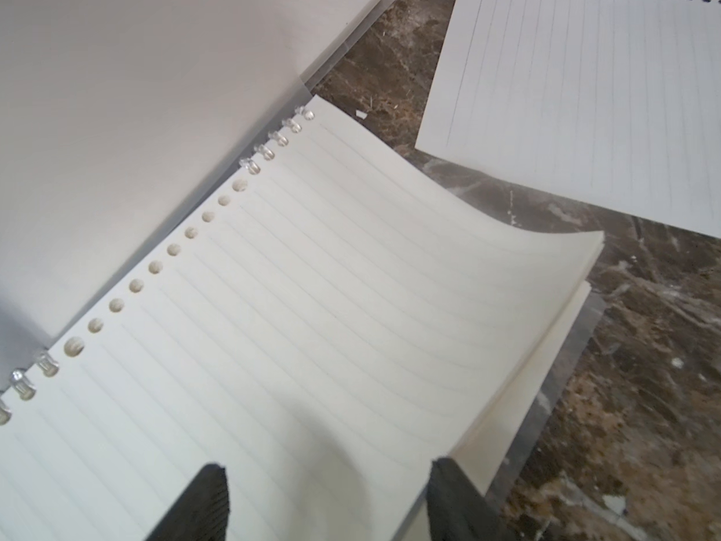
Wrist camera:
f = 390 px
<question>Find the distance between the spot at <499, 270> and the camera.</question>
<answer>Roughly 16.9 centimeters from the viewpoint.</answer>
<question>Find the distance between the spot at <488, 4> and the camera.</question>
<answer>Roughly 24.4 centimeters from the viewpoint.</answer>
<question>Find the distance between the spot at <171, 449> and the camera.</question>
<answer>Roughly 12.9 centimeters from the viewpoint.</answer>
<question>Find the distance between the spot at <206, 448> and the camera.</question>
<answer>Roughly 13.1 centimeters from the viewpoint.</answer>
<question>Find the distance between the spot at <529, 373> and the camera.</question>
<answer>Roughly 15.3 centimeters from the viewpoint.</answer>
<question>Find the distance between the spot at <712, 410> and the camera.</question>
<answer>Roughly 15.6 centimeters from the viewpoint.</answer>
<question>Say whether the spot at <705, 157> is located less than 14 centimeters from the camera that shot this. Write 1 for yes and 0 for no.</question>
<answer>0</answer>
